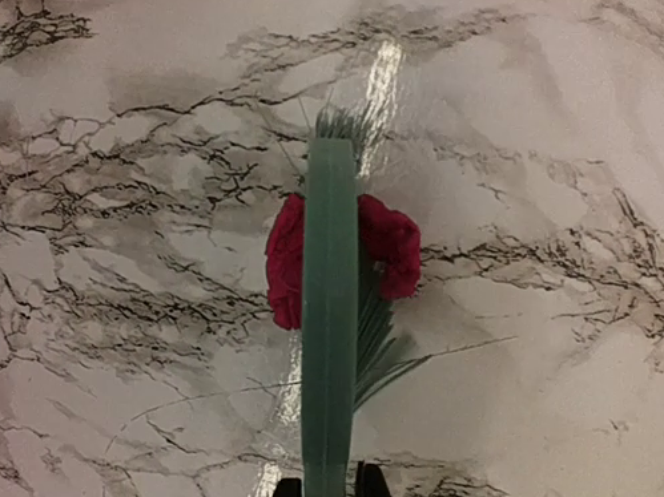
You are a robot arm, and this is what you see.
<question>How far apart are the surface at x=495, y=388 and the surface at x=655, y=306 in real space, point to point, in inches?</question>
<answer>3.5</answer>
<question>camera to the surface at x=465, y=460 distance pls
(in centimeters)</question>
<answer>19.6</answer>
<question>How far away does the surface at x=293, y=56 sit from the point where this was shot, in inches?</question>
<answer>7.2</answer>
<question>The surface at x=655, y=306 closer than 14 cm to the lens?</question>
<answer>no</answer>
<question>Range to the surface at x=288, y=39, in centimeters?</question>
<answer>18.1</answer>
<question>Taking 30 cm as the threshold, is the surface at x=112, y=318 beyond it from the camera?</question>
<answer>no</answer>
